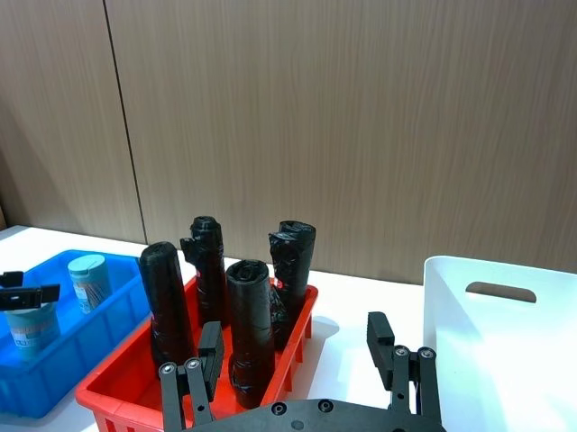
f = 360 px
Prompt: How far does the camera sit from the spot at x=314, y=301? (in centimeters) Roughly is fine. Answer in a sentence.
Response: From the viewpoint of this photo, the spot at x=314, y=301 is 45 centimeters away.

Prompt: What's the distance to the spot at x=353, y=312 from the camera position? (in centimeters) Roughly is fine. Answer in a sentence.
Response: The photo places the spot at x=353, y=312 at a depth of 54 centimeters.

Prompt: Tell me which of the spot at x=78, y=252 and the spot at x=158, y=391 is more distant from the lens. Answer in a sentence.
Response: Between the spot at x=78, y=252 and the spot at x=158, y=391, the object deeper in the scene is the spot at x=78, y=252.

